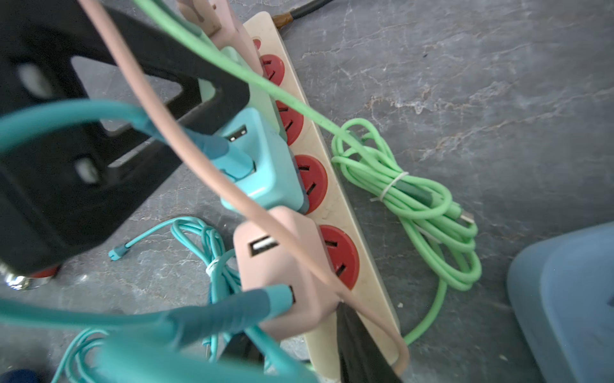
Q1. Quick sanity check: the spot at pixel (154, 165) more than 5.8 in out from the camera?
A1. Nope

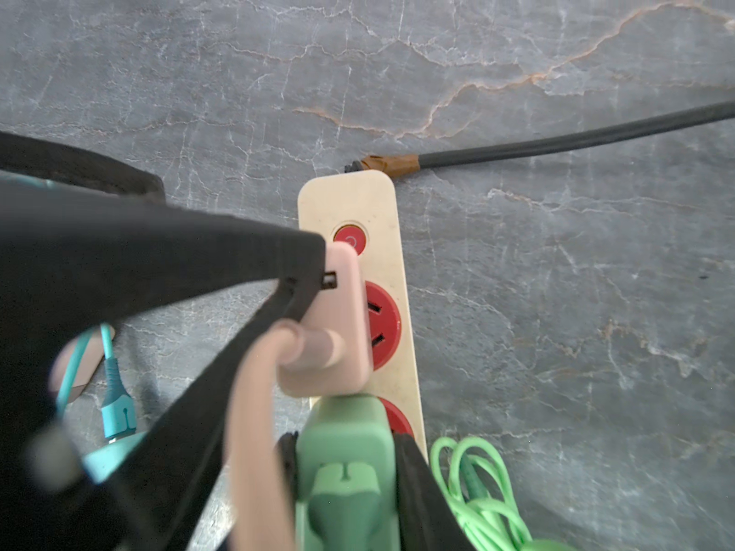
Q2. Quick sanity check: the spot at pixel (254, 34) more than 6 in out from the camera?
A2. Yep

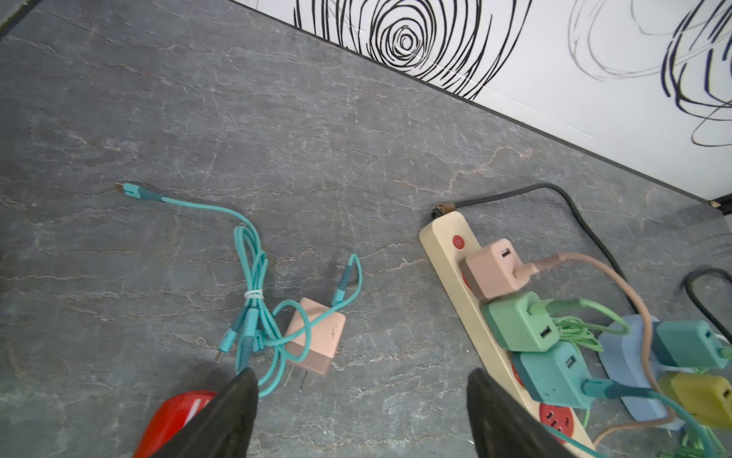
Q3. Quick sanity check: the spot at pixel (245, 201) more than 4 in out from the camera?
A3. Yep

